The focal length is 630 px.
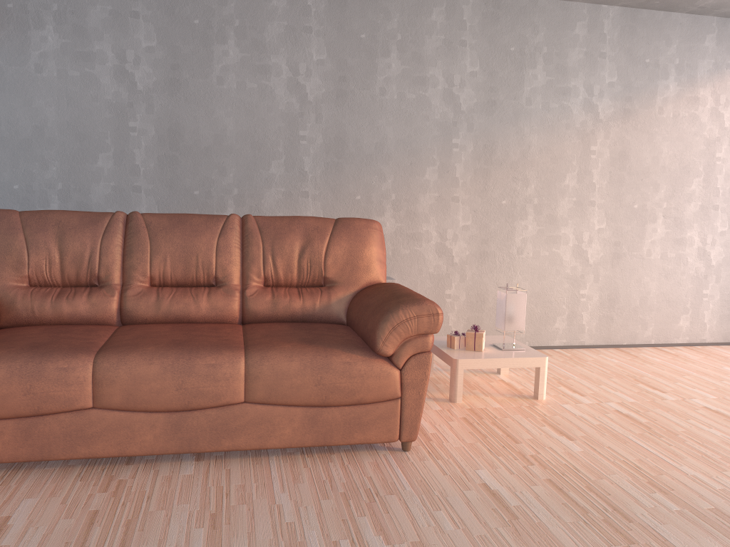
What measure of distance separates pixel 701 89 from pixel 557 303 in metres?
1.92

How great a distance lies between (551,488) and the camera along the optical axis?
2.38 metres

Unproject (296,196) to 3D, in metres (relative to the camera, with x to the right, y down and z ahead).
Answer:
(-0.45, -0.50, 4.16)

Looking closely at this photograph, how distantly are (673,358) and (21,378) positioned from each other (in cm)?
409

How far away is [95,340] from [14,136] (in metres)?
1.88

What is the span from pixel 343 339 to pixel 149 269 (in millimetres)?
1015

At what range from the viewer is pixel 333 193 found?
166 inches

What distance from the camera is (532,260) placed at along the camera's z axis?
4.57 m

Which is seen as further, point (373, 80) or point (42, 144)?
point (373, 80)

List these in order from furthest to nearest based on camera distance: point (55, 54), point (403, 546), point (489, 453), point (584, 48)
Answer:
point (584, 48)
point (55, 54)
point (489, 453)
point (403, 546)

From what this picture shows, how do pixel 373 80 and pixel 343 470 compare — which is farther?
pixel 373 80

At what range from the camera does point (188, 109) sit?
3.96 m

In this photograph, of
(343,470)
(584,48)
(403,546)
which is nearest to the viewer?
(403,546)

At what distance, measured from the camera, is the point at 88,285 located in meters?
3.02

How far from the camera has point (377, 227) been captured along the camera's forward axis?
338 cm

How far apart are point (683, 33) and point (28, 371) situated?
4.72 m

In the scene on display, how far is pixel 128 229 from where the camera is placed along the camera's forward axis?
10.1 feet

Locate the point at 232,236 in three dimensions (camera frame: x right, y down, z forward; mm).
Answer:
(-659, -183, 3150)

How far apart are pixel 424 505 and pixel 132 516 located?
3.23 ft

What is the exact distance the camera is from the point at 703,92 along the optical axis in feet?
15.4

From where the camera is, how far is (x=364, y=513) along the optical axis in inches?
84.5

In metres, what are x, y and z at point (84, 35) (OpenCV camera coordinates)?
(-1.68, -1.43, 3.78)
